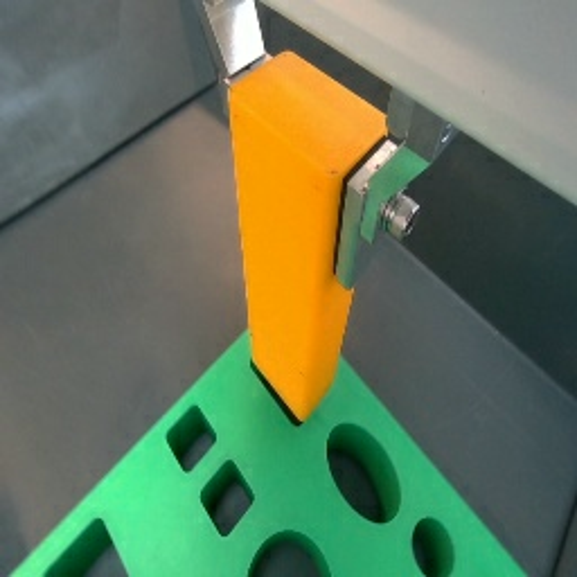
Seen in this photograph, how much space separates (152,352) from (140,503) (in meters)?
0.12

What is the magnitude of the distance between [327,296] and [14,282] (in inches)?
13.72

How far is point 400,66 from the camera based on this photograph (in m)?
0.08

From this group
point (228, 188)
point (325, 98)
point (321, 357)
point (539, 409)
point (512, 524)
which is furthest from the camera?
point (228, 188)

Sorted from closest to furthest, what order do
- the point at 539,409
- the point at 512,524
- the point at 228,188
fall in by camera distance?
the point at 512,524
the point at 539,409
the point at 228,188

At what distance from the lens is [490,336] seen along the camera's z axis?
1.109 feet

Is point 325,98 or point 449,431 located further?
point 449,431

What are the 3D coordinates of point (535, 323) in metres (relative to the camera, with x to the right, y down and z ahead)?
(0.228, 0.024, 0.314)

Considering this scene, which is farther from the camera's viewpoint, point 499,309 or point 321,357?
point 499,309

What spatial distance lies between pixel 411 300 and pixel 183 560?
0.26 meters

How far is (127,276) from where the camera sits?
355 millimetres

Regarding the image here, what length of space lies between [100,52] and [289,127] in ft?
1.35

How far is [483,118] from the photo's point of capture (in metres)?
0.07

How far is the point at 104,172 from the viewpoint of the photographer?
418 mm

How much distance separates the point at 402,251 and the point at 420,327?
71 millimetres

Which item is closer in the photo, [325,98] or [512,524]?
[325,98]

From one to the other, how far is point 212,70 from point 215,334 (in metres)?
0.31

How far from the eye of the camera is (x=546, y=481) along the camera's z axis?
0.929ft

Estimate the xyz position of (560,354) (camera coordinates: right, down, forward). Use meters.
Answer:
(0.246, 0.044, 0.308)

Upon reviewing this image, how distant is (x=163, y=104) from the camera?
0.46m

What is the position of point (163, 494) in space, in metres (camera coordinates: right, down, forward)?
(-0.077, 0.100, 0.226)

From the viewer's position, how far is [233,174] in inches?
16.60

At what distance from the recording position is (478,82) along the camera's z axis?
6.7 cm
